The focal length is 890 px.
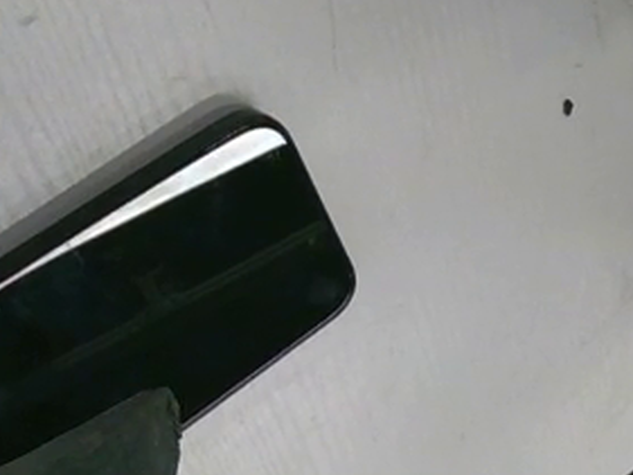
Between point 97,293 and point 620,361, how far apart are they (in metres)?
0.24

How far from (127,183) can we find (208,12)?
0.151 ft

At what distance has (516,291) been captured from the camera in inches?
12.69

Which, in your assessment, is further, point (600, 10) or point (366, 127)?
point (600, 10)

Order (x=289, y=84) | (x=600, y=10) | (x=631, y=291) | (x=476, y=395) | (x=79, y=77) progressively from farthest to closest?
(x=631, y=291) → (x=476, y=395) → (x=600, y=10) → (x=289, y=84) → (x=79, y=77)

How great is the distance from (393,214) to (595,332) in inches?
5.16

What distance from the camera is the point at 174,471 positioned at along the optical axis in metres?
0.15

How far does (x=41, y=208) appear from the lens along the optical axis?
22.1 cm

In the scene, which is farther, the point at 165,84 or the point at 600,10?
the point at 600,10

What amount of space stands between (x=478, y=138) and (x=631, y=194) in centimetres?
9.1

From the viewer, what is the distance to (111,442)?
124 millimetres

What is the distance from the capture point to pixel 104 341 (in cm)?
23.4

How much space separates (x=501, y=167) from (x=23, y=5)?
0.514 ft

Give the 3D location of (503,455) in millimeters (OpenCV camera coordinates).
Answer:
(77, 91, 355)

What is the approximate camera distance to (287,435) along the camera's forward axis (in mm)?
288

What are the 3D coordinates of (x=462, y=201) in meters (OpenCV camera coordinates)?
(0.049, -0.012, 0.291)

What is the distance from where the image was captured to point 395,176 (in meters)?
0.27

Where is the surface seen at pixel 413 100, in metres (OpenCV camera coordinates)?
(0.029, -0.041, 0.266)

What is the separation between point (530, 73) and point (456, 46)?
0.111 ft

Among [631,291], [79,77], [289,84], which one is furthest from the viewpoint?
[631,291]

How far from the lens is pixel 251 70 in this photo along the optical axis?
0.774 feet

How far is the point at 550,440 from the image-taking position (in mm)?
370
